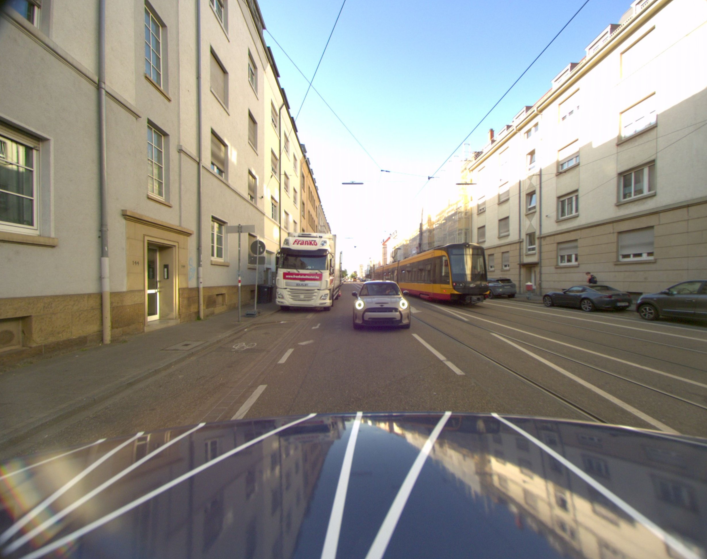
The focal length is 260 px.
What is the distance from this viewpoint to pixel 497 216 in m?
25.7

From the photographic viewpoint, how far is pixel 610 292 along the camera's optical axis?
466 inches

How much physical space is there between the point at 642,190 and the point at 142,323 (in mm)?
21996

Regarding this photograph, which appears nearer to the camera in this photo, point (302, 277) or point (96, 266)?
point (96, 266)

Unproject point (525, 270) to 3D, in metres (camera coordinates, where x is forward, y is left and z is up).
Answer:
(21.51, -14.41, 0.70)

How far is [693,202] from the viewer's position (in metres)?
10.7

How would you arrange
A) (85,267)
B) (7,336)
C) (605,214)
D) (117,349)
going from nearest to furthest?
(7,336) → (85,267) → (117,349) → (605,214)

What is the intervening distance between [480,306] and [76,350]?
512 inches

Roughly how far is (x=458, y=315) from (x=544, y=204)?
14.7 metres

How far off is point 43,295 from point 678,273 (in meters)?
21.0

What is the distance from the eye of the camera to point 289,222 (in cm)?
2371

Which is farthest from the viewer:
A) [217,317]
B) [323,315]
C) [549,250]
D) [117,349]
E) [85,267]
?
[549,250]

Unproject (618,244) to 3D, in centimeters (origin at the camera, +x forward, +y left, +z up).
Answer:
(1399, -1455, 192)

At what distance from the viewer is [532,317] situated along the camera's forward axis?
10.6 m

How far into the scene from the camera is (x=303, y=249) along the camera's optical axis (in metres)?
11.7

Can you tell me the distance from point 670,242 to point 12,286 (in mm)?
21255

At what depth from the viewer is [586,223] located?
626 inches

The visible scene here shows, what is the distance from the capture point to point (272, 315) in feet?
37.5

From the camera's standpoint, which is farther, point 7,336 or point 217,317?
point 217,317

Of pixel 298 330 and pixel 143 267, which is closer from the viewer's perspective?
pixel 143 267

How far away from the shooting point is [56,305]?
4834 mm

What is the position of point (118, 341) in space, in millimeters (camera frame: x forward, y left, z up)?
(6101, 5334, -1405)

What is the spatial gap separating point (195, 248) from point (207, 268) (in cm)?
103
